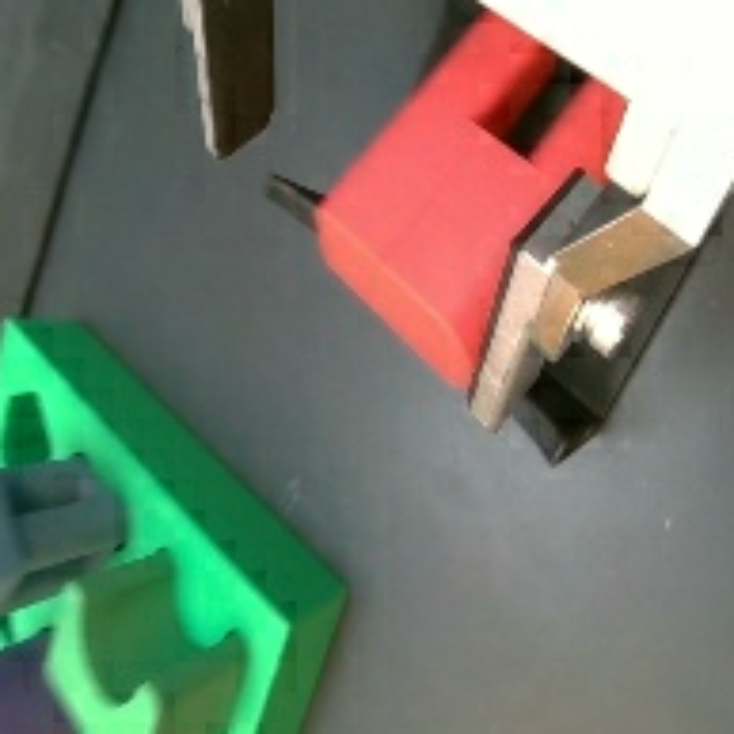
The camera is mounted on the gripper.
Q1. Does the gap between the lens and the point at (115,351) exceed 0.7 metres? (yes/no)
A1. No

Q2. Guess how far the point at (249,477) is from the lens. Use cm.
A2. 31.1 centimetres

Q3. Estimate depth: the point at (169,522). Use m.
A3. 0.270 metres

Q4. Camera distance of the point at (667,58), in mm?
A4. 66 millimetres

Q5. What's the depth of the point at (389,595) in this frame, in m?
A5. 0.273 metres

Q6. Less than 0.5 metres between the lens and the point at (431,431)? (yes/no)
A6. Yes

